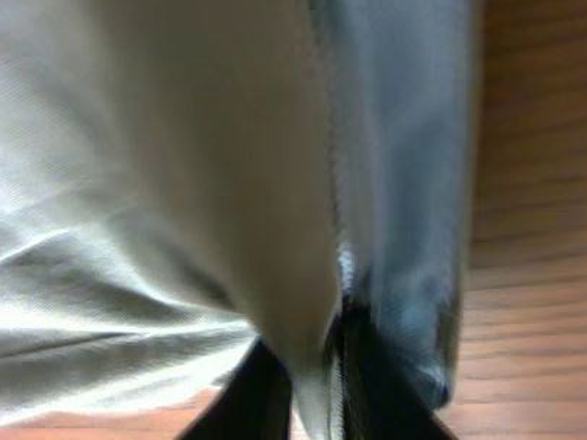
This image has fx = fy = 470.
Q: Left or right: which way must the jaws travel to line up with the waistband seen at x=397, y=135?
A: Aligning the TCP with the waistband seen at x=397, y=135 requires a shift to the right.
